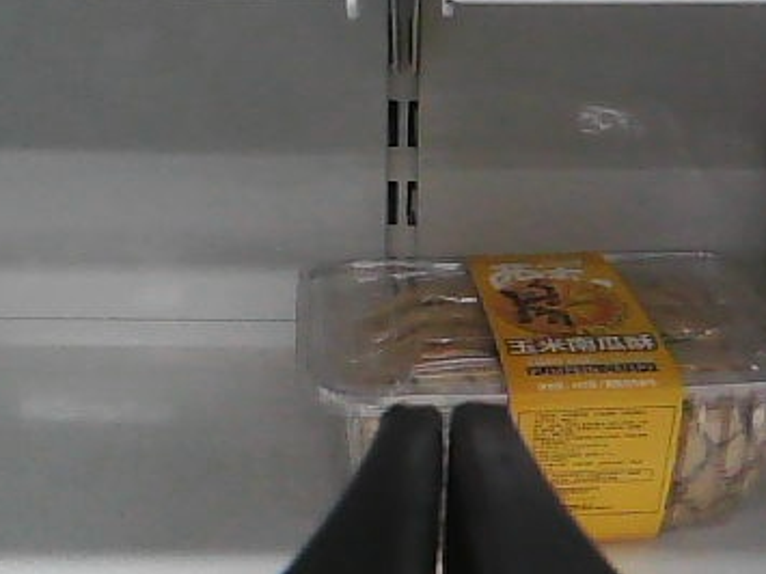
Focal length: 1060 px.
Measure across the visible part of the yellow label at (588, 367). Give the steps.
Physical size ≈ 14.7 cm
Endpoints: (556, 255), (637, 537)
Apparent size = √((637 − 556)² + (537 − 255)²) = 293 px
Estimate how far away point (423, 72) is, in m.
0.60
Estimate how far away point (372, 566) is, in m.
0.08
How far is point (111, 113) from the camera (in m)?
0.61
